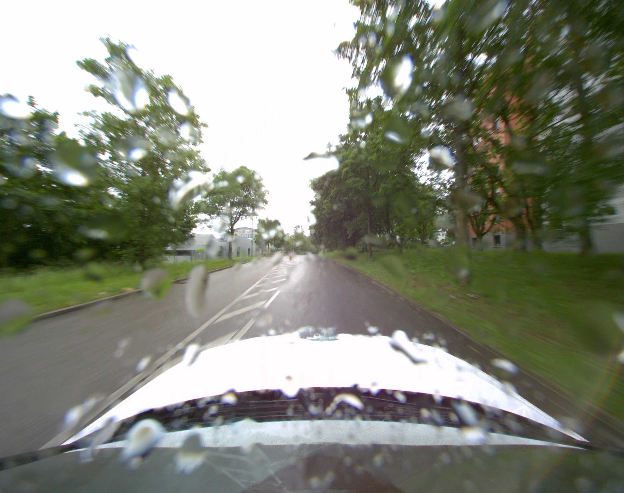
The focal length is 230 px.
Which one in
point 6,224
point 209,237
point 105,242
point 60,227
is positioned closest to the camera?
point 6,224

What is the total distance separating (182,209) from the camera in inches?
563

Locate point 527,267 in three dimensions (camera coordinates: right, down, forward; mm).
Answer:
(7356, 763, 8147)

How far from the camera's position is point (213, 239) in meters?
52.5

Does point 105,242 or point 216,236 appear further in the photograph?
point 216,236

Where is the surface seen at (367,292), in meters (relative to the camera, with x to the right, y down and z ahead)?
(1.63, 1.50, 7.44)

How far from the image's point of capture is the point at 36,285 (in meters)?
7.30

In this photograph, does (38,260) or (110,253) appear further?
(110,253)

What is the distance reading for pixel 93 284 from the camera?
27.6 ft

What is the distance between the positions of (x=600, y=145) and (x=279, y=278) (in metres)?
10.0

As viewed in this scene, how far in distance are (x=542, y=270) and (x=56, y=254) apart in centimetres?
3122

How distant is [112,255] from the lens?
82.2 feet

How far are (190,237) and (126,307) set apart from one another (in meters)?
25.7

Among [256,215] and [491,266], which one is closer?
[491,266]

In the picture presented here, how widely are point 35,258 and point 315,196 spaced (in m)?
28.0

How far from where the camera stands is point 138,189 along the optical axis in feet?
38.7

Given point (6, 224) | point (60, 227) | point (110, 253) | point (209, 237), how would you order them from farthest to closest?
point (209, 237)
point (110, 253)
point (60, 227)
point (6, 224)

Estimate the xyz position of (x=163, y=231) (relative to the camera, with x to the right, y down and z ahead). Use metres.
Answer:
(-9.26, -0.81, 14.14)

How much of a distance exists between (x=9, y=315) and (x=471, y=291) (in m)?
10.6

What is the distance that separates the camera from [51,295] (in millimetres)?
6491

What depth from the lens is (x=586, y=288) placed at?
5.19 metres

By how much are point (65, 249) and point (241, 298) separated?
72.9 ft

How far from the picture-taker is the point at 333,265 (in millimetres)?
18890
